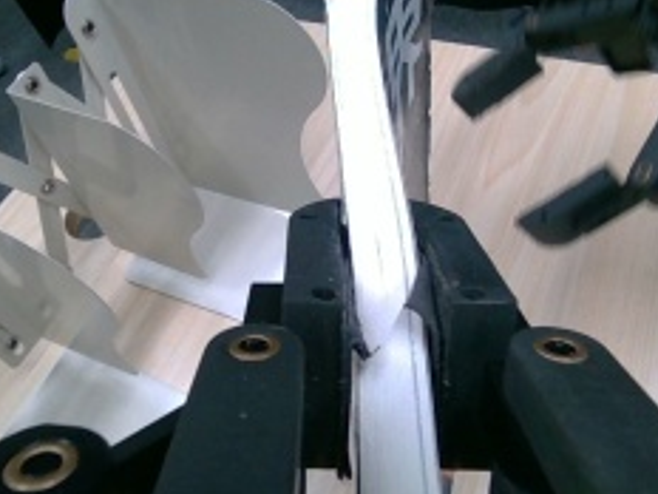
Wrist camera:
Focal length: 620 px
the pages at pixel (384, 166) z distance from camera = 108 mm
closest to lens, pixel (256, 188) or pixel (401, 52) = pixel (401, 52)
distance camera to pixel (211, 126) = 378 mm
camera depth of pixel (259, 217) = 424 mm
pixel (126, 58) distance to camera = 355 mm
